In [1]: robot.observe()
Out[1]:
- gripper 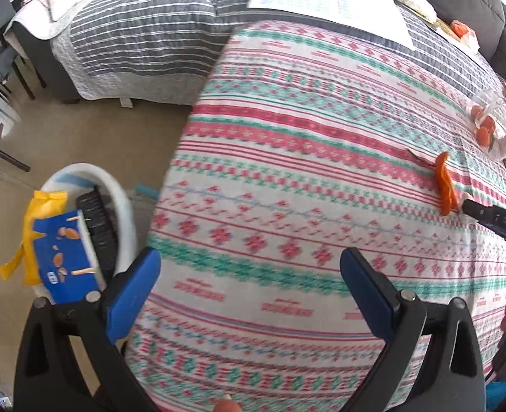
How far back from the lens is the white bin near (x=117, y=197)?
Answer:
187 millimeters
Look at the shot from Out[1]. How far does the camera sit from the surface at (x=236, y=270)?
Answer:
165 millimeters
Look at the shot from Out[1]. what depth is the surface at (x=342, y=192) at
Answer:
188 millimeters
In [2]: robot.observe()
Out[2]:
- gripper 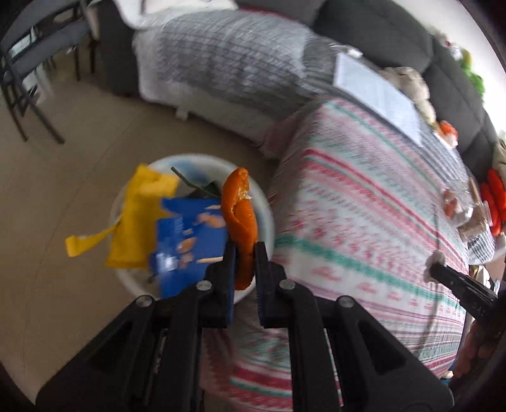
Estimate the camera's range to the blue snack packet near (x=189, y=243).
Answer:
181 millimeters
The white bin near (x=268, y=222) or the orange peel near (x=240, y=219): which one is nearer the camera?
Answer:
the orange peel
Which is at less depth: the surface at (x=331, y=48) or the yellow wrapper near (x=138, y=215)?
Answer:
the yellow wrapper near (x=138, y=215)
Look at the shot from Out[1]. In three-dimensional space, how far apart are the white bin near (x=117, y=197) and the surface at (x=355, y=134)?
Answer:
255 millimeters
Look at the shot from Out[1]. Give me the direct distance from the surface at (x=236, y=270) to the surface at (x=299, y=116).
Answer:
161 millimeters
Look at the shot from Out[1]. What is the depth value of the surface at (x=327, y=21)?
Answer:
236 millimeters
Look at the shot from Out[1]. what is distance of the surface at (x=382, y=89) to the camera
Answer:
232 millimeters
